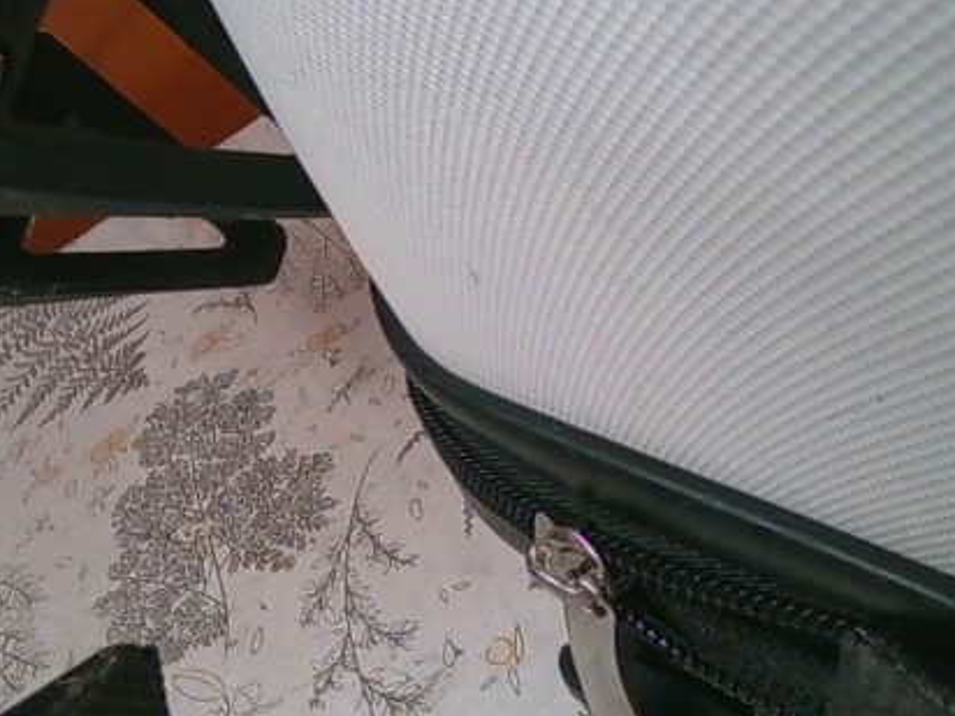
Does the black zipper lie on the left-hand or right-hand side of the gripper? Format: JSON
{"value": "right"}
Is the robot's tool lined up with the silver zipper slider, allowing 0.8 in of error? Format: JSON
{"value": true}
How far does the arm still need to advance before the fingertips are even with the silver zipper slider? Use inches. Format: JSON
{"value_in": 0.8}
